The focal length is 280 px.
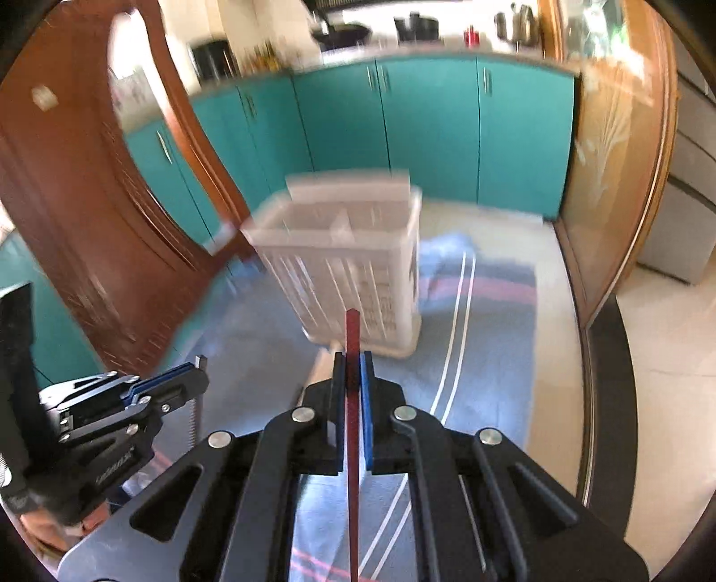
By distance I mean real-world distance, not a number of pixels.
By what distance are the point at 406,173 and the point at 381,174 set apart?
12.8cm

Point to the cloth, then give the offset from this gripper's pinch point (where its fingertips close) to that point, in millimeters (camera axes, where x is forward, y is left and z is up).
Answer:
(483, 340), offset (138, -137, -15)

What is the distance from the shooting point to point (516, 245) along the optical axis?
3.331ft

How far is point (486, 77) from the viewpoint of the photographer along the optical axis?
73.4 cm

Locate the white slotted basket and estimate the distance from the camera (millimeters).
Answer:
[349,259], 208 millimeters

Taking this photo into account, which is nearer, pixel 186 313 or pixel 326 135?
pixel 186 313

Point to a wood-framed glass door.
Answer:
(617, 178)

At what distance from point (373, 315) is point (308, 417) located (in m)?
0.18

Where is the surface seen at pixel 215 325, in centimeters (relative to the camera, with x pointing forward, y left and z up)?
(36.0, 20.0, -5.0)

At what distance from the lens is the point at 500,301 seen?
0.29 metres

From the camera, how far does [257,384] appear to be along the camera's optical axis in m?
0.29

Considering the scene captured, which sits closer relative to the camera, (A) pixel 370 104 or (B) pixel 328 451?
(B) pixel 328 451

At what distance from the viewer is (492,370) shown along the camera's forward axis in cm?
24.2

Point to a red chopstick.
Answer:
[351,331]

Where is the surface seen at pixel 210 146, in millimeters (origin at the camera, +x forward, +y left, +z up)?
(309, 203, 204)

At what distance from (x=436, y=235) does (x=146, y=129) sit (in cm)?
114.5

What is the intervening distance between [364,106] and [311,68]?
31.6 centimetres

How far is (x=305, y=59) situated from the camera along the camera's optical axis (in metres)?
1.24

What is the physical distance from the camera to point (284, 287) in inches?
10.54

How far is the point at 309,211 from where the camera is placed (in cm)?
26.2

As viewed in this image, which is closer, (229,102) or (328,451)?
(328,451)
